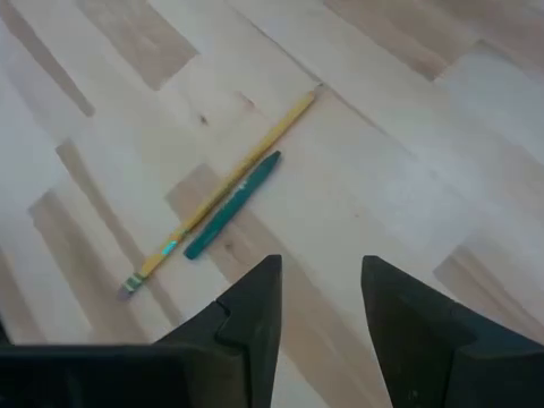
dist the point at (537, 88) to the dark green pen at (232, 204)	197 millimetres
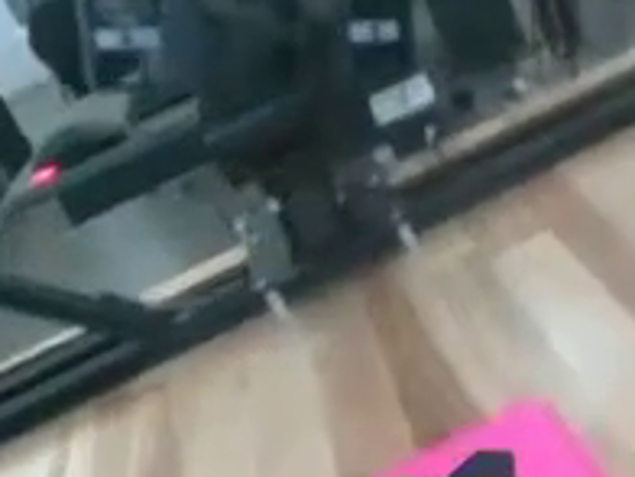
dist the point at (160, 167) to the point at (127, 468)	656 millimetres
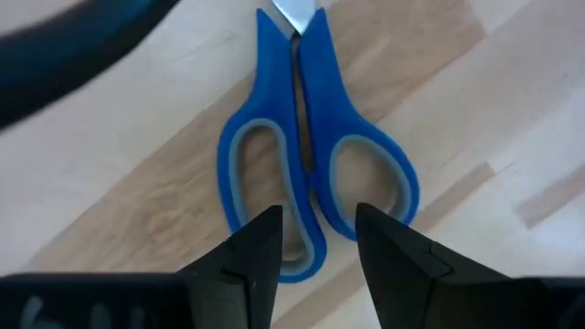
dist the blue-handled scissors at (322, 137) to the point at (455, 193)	68 millimetres
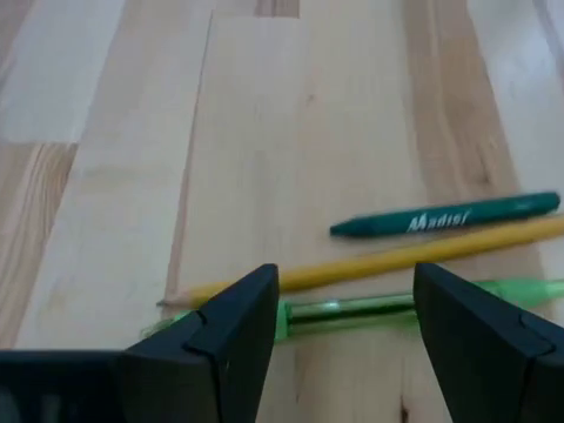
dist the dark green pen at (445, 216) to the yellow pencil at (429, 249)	14 millimetres
